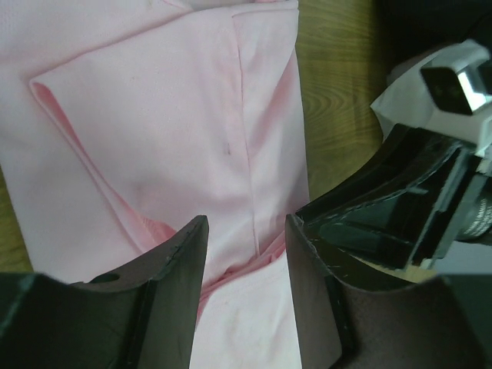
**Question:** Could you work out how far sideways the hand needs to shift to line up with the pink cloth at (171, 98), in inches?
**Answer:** 1.7 in left

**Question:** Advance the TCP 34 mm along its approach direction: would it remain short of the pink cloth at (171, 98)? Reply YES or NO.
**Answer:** YES

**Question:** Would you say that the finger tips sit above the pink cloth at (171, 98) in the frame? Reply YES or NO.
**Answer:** NO

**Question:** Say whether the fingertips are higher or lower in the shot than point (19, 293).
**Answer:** higher

